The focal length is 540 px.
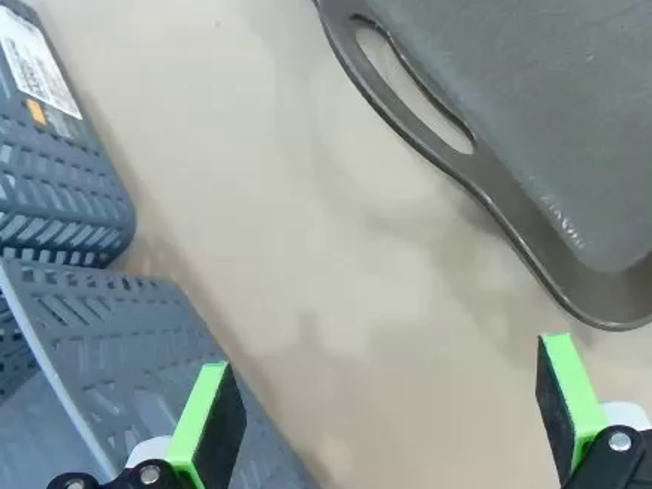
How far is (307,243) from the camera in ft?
0.84

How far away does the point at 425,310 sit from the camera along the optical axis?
243mm

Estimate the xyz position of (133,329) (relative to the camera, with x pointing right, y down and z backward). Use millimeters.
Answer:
(-76, 34, -205)

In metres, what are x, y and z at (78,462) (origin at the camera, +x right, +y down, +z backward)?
(-0.145, 0.130, -0.280)

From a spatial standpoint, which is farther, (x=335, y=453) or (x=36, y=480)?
(x=36, y=480)

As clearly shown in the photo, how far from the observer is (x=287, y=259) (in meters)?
0.26

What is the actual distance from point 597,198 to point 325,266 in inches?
5.10

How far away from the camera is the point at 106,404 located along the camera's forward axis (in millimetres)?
157

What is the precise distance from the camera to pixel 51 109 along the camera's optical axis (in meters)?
0.25

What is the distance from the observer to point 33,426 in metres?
0.29

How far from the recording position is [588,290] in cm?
20.9

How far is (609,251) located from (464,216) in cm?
6.9

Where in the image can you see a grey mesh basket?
(48, 181)

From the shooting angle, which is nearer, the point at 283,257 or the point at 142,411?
the point at 142,411

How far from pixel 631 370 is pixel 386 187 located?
0.14m

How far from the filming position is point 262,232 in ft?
0.86

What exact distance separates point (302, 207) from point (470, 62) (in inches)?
4.14

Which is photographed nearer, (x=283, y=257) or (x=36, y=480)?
(x=283, y=257)
